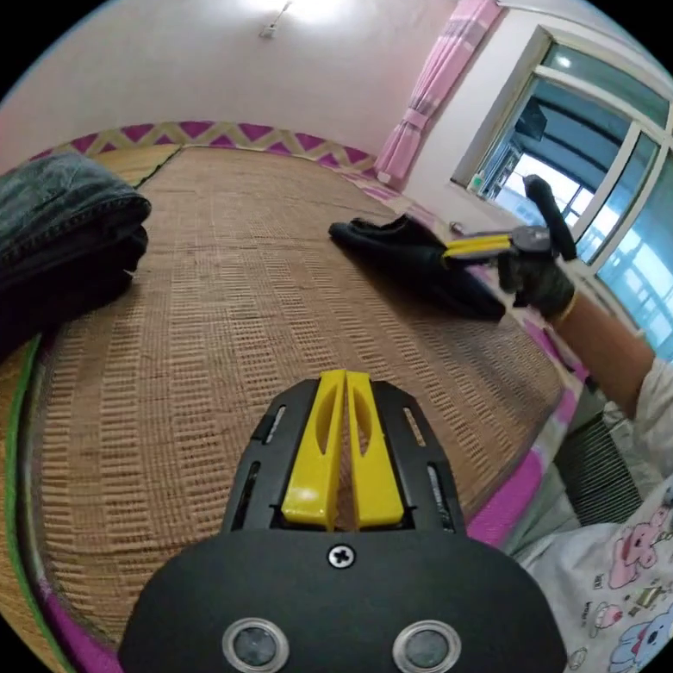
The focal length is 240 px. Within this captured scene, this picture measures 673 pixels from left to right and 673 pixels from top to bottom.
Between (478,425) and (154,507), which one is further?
(478,425)

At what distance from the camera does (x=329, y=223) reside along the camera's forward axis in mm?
578

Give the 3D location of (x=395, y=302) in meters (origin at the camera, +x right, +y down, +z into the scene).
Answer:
(0.099, -0.059, 0.401)

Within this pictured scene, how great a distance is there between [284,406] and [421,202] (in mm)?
1963

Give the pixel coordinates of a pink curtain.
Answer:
(436,86)

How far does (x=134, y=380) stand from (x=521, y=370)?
62.2 centimetres

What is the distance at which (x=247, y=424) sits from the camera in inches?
7.35

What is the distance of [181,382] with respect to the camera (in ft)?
0.626

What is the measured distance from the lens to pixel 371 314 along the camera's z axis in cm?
35.3

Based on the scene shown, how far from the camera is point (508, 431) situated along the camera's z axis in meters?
0.280

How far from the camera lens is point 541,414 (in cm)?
34.3

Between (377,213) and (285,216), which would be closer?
(285,216)

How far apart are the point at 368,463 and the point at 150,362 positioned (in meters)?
0.223

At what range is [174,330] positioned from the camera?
0.740 feet

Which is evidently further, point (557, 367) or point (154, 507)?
point (557, 367)

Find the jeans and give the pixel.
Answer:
(402, 249)

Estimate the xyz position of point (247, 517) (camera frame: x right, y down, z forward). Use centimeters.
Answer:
(-2.6, 5.0, 5.4)

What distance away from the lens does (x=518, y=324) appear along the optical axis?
59.9 cm

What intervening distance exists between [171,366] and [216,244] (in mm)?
246
